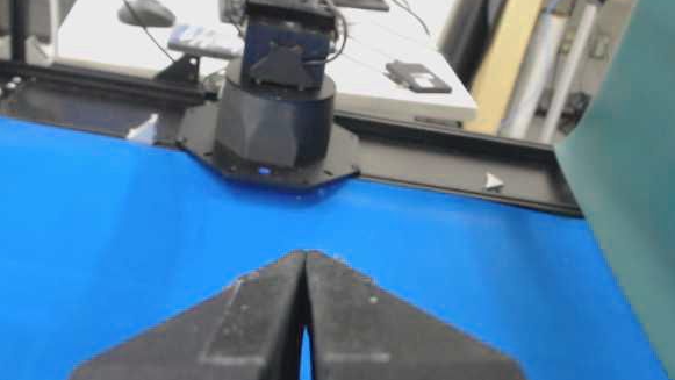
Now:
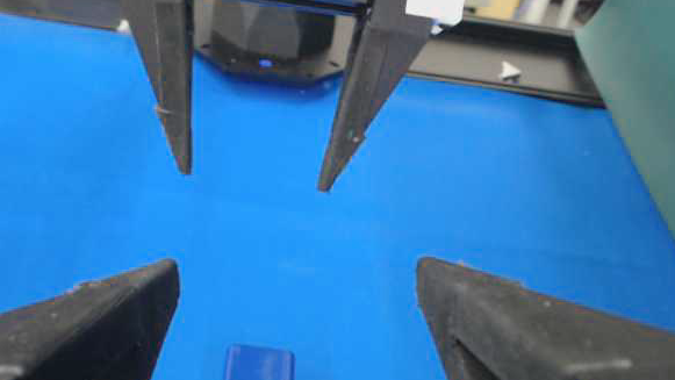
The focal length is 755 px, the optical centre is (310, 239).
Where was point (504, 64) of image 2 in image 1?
[488, 175]
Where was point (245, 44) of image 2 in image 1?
[246, 153]
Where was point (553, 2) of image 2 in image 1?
[537, 115]
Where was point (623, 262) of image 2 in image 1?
[602, 365]
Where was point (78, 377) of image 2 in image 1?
on the gripper
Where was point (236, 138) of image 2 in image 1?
[235, 241]
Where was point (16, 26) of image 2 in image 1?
[32, 132]
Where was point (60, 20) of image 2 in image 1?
[73, 127]
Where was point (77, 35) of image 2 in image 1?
[88, 141]
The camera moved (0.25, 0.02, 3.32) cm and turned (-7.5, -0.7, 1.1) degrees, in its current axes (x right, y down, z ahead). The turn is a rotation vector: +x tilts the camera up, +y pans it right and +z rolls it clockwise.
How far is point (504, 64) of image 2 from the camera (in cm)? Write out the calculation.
Same point in image 1: (488, 175)
Lens distortion: small
With the camera's turn undone = (488, 175) rotated by (7.5, 0.7, -1.1) degrees = (499, 70)
Disparity in y = 70 - 64 = 6 px, too small to triangulate
Depth ≈ 82.0 cm
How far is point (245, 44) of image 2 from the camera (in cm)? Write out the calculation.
Same point in image 1: (246, 153)
Lens distortion: small
With the camera's turn undone = (246, 153) rotated by (7.5, 0.7, -1.1) degrees = (251, 52)
Disparity in y = 52 - 44 = 8 px, too small to triangulate
Depth ≈ 72.6 cm
